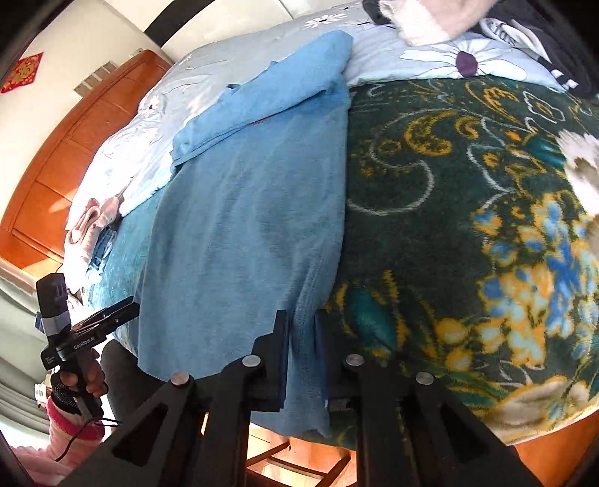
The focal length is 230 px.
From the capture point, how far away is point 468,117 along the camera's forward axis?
0.388 feet

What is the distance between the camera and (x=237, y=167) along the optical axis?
0.23 meters

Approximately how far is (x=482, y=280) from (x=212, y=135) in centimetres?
33.7

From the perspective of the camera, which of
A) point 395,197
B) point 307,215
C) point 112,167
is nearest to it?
point 395,197

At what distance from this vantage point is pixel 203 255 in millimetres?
202

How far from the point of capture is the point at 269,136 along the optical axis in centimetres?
21.8

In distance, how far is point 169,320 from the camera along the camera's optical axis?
0.20m

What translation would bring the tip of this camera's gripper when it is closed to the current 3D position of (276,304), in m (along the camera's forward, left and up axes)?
(0.013, 0.015, 0.008)

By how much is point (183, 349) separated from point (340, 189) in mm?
185

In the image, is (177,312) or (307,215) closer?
(307,215)

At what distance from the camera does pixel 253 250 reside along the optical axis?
0.17 m

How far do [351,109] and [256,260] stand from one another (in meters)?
0.17

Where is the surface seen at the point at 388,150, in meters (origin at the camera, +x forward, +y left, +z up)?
(0.146, -0.066, 0.078)

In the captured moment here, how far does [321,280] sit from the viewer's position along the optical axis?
13.1 cm

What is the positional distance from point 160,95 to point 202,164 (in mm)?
1072

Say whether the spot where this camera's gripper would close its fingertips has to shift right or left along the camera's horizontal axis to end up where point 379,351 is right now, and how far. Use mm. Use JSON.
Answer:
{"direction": "right", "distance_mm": 41}

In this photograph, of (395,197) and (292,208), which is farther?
(292,208)

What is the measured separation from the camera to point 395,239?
0.12 meters

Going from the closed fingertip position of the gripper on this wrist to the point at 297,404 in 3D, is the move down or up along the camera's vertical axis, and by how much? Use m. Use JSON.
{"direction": "down", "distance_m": 0.047}

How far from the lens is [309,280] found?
13.2cm

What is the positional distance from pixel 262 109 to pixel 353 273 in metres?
0.22

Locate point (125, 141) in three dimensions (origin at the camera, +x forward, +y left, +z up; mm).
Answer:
(736, 804, 543)

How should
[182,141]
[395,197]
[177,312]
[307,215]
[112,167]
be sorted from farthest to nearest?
[112,167] → [182,141] → [177,312] → [307,215] → [395,197]

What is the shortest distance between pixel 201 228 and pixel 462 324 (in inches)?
9.15

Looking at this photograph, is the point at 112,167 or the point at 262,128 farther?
the point at 112,167

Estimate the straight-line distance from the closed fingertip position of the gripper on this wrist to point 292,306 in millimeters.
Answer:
10

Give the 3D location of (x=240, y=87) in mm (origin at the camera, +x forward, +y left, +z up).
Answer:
(261, 84, 249)
